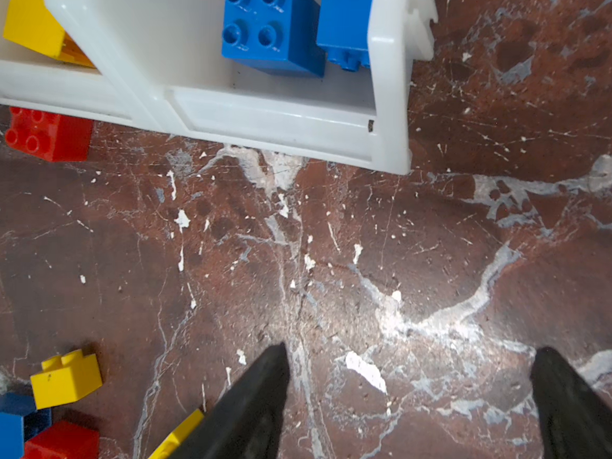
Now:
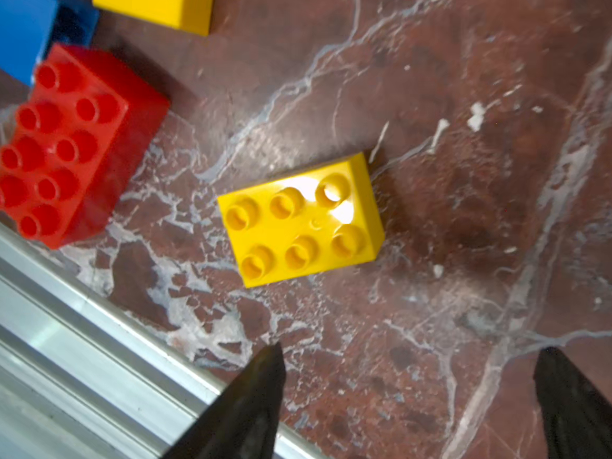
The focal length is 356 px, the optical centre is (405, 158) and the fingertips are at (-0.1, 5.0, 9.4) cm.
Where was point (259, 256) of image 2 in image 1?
out of view
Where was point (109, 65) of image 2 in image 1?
[57, 433]
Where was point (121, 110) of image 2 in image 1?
out of view
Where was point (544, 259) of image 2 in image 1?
[317, 420]
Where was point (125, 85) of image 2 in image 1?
[67, 441]
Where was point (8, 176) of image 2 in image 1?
out of view
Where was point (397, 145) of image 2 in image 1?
[213, 393]
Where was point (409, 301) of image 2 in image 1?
out of view
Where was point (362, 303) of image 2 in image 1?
out of view
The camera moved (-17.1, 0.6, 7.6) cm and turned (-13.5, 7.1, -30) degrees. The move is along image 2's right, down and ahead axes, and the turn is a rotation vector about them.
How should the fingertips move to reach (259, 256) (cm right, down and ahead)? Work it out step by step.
In image 1: out of view, so can't triangulate
Estimated depth: about 11.7 cm
Right of the camera: about -4.8 cm
Down from the camera: about 3.0 cm
From the fingertips = (right, down, depth) - fingertips = (-4.8, 3.0, 11.7) - (-0.1, 5.0, 9.4) = (-4.7, -2.0, 2.3) cm
If I closed now, would that point be between the fingertips? no
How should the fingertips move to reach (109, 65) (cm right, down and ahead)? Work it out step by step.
In image 1: (57, 433)
Lens distortion: small
Without the rotation = (57, 433) rotated by (13.5, -7.1, 30) degrees = (-83, 130)
Parallax in x = -83 - 109 = -192 px
Pixels from centre = -83 - 405 = -488 px
Depth = (focal length * move right - pixels from centre * move ahead) / parallax = (356 * (-17.1) - (-488) * 7.6) / (-192) = (-6087.6 - (-3708.8)) / (-192) = -2378.8 / (-192) = 12.4 cm
Right of the camera = (x - centre x) * depth / focal length = (109 - 405) * 12.4 / 356 = -10.3 cm
Down from the camera = (y - centre y) * depth / focal length = (65 - 158) * 12.4 / 356 = -3.2 cm
From the fingertips = (right, down, depth) - fingertips = (-10.3, -3.2, 12.4) - (-0.1, 5.0, 9.4) = (-10.2, -8.2, 3.0) cm
If I closed now, would that point be between the fingertips? no
